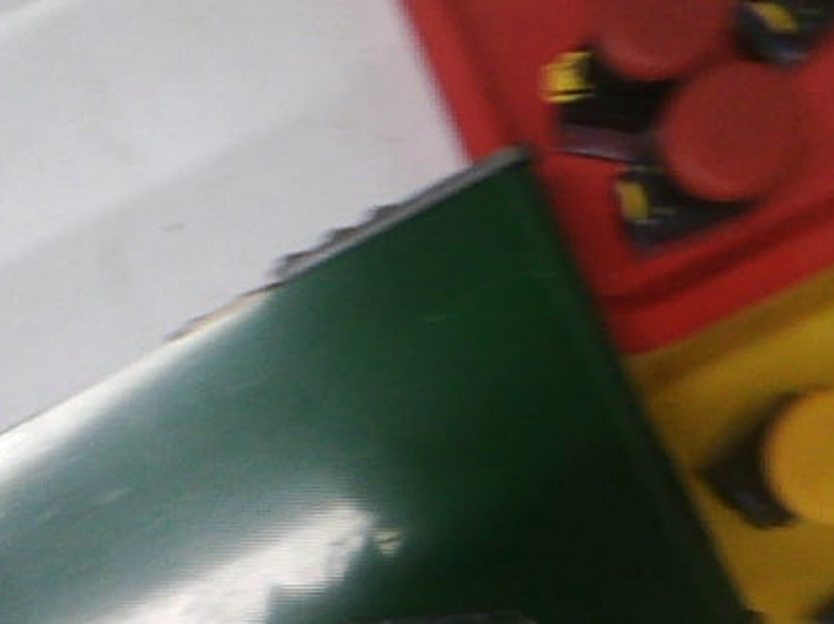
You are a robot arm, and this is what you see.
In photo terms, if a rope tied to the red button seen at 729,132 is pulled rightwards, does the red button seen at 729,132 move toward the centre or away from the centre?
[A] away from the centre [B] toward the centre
[A] away from the centre
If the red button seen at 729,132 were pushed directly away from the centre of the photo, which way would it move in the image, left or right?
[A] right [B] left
[A] right
